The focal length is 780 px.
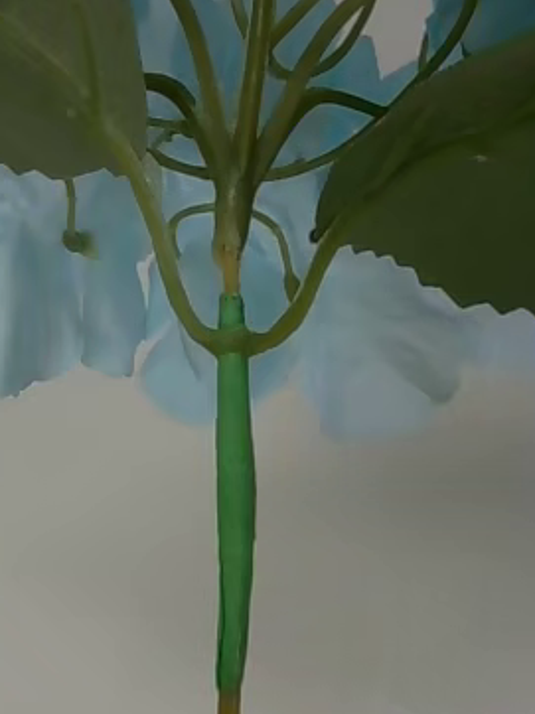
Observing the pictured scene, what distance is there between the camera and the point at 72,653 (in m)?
0.285

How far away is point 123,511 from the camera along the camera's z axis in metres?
0.290

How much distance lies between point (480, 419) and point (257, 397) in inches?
3.13

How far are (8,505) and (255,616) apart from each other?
0.354ft

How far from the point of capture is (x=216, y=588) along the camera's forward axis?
0.917ft

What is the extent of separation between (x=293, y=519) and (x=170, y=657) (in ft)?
0.230

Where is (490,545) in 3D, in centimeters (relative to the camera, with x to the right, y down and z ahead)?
(7.7, 6.5, 26.6)

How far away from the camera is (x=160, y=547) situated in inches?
11.24

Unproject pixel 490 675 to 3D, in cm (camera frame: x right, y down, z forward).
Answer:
(7.7, 10.9, 25.8)

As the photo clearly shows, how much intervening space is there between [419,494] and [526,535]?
3.8 centimetres

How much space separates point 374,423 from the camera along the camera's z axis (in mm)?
278

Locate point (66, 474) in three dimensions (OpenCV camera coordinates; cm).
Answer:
(-7.9, 4.6, 29.7)

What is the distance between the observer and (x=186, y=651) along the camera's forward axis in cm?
27.8

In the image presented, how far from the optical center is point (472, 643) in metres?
0.261

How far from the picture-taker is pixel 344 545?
0.274 metres

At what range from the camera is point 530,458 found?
26.8 cm

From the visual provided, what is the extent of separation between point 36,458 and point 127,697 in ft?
0.326

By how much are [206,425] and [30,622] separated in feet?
0.345
